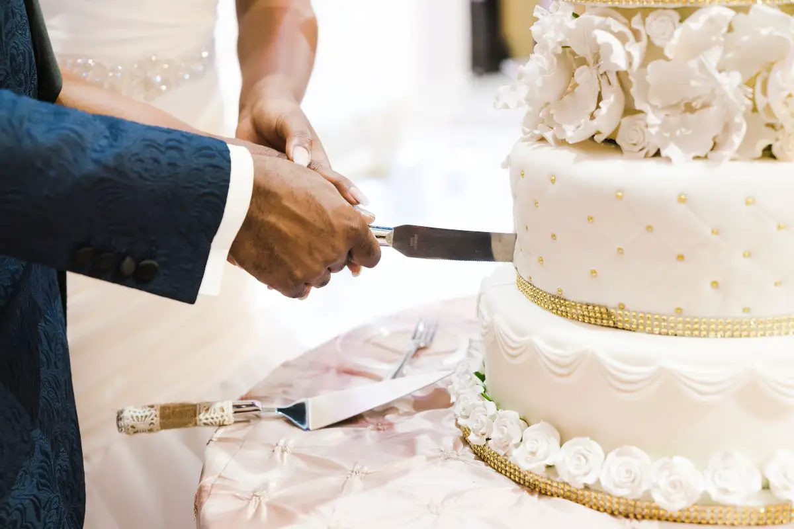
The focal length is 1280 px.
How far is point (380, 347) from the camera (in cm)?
119.5
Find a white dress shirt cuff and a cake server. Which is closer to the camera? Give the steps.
White dress shirt cuff: at (229, 218), depth ~ 82.2 cm
Cake server: at (290, 412), depth ~ 103.5 cm
Comparison: 82.2 < 103.5
Answer: white dress shirt cuff
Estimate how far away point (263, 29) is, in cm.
128.3
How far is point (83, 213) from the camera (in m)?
0.792
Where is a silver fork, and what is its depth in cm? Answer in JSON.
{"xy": [417, 343], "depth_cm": 118.5}
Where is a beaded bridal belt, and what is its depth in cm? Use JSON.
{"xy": [142, 72], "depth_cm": 126.7}
